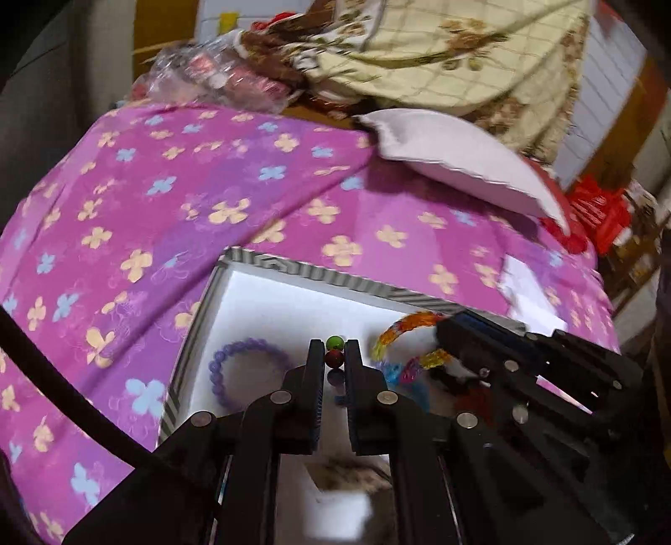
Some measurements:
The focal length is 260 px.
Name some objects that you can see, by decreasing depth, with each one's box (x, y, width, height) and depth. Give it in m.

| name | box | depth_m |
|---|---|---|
| white pillow | [357, 109, 213, 126] | 0.299 |
| white paper | [499, 255, 68, 81] | 0.293 |
| white box | [159, 247, 305, 195] | 0.226 |

